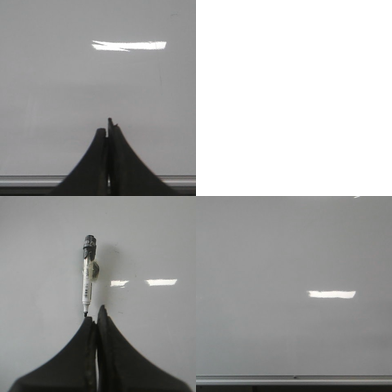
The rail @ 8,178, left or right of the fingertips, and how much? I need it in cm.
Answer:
16.1 cm left.
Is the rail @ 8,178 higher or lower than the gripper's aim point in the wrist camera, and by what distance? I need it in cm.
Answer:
19.7 cm down.
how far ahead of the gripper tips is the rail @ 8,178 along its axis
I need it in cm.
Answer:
Around 18.2 cm.
